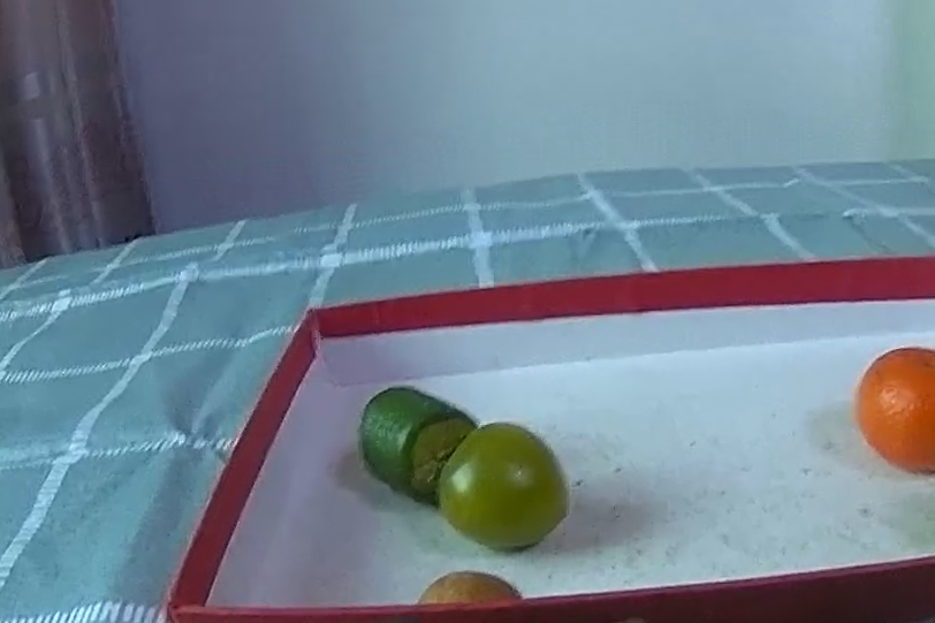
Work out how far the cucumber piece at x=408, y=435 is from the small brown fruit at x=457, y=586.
76 mm.
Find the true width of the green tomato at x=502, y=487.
34 mm.
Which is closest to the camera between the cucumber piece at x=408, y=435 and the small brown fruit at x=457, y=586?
The small brown fruit.
